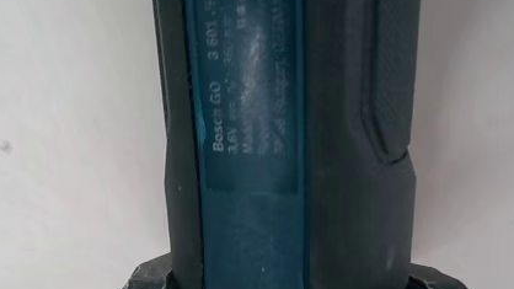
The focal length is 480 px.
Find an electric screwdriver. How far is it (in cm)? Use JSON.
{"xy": [288, 20], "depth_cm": 5.6}
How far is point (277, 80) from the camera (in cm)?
5.8
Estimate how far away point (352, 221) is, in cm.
6.4
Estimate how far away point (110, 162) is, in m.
0.090
